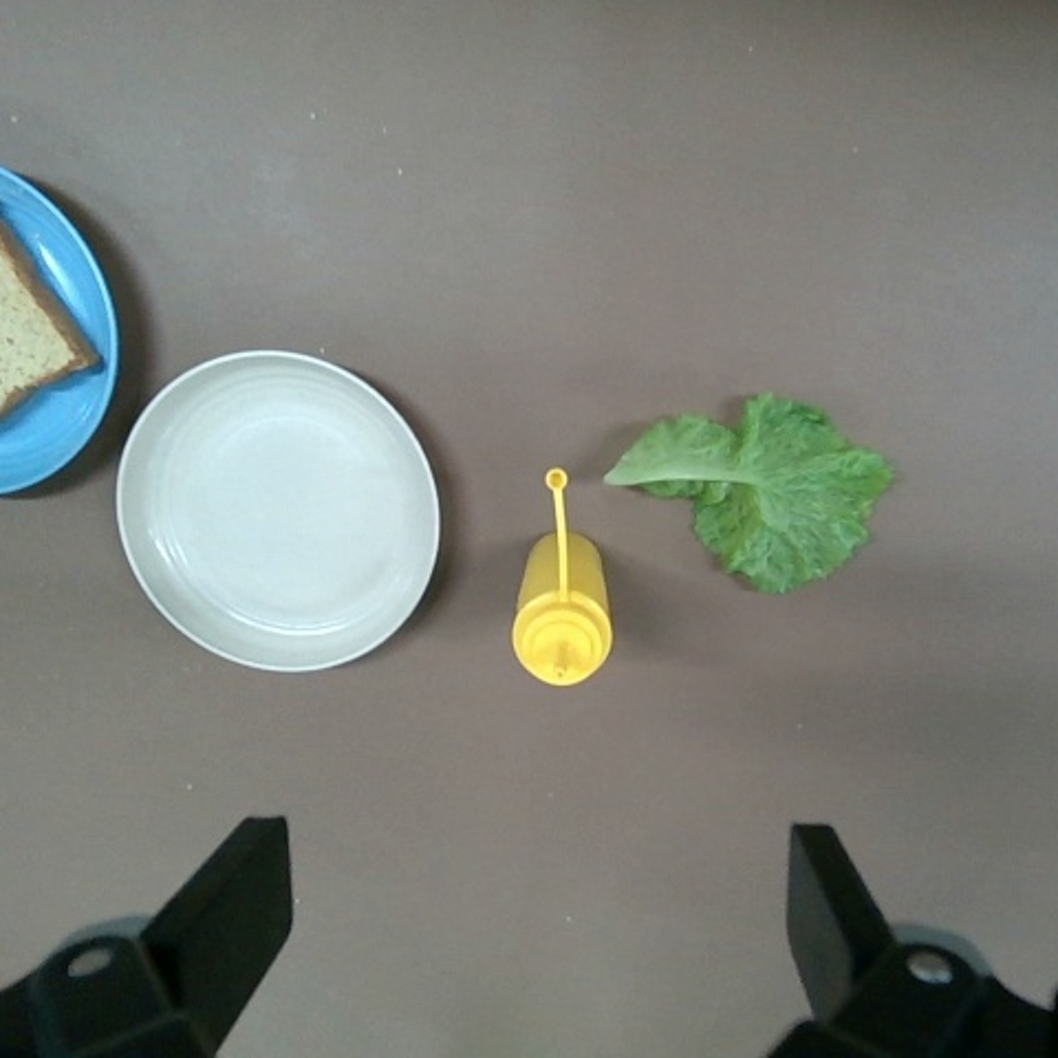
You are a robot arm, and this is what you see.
**If the gripper were lined up over the lettuce leaf but meant to reach the yellow squeeze bottle at (565, 618), which way should it shift in the image, right or left?**
Left.

**For an observer opposite the camera and looking at it, does the yellow squeeze bottle at (565, 618) appear to the right of the lettuce leaf?**
Yes.

**Would the horizontal pixel coordinate of the centre be larger than that of the cream plate at (276, 490)?**
Yes.

